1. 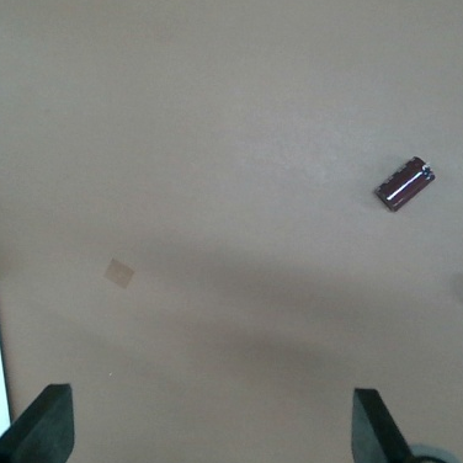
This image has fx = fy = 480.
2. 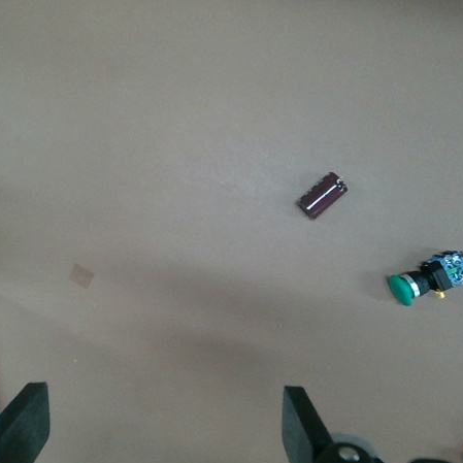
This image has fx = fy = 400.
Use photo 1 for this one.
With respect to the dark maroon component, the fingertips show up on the left side of the frame.
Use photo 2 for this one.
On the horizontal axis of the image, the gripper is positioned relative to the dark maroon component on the left.
